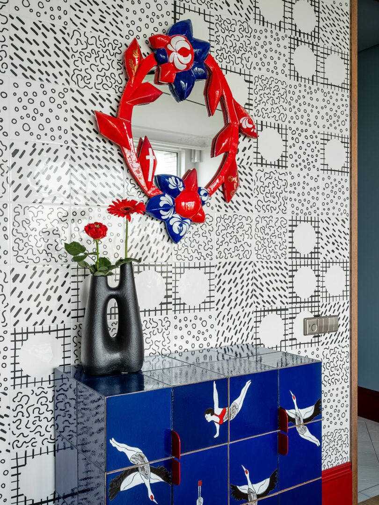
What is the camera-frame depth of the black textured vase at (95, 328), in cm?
153.7
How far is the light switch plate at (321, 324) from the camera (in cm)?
240.2
